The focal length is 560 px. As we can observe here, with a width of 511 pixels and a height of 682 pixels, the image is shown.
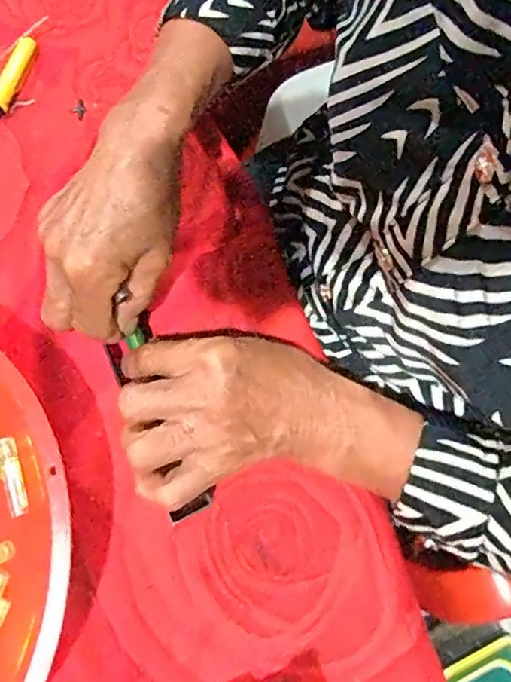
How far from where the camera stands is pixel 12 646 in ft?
1.007

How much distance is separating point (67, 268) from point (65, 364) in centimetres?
10.6

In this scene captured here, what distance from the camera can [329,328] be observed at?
1.345 ft

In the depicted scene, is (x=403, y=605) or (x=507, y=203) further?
(x=403, y=605)

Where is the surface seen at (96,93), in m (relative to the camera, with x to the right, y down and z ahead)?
(-0.124, -0.192, 0.402)

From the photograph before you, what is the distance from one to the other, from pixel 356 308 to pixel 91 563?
8.29 inches

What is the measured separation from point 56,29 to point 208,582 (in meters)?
0.422

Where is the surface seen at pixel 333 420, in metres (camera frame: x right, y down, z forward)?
(0.041, 0.039, 0.320)

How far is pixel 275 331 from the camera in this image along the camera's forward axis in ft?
1.236

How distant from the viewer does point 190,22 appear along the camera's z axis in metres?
0.302

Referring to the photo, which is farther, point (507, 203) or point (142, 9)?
point (142, 9)

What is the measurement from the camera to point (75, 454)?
350 millimetres

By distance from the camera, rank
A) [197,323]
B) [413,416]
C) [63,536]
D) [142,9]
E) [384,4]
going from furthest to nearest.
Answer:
[142,9] > [197,323] > [413,416] > [63,536] > [384,4]

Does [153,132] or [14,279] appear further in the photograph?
[14,279]

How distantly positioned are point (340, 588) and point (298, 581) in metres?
0.024

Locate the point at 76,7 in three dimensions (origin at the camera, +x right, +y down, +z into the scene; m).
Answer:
(-0.155, -0.287, 0.430)

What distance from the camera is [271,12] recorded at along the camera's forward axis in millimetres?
329

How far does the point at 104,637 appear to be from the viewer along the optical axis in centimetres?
33.7

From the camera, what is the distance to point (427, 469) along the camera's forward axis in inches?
12.63

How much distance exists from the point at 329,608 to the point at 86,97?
14.68 inches

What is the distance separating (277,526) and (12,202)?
0.275 metres

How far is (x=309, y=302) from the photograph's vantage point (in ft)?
1.359

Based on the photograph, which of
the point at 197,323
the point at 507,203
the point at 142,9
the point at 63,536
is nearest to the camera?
the point at 507,203
